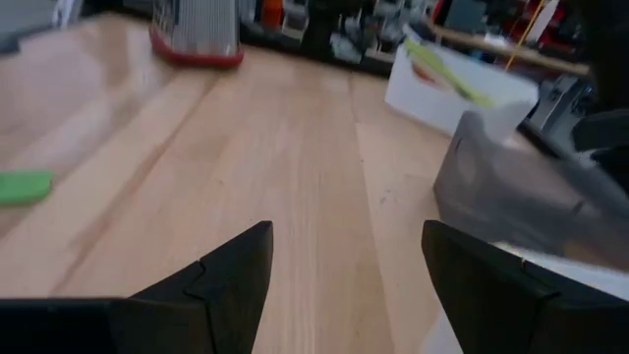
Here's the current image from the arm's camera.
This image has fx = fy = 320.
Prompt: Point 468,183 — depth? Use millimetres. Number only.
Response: 272

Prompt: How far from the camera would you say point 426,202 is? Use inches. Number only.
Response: 12.3

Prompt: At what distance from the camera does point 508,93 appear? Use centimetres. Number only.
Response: 47.9

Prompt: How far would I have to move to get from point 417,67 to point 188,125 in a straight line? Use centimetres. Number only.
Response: 33.7

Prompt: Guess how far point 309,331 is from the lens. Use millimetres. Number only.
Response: 183

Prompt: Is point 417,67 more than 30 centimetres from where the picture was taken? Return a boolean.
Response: true

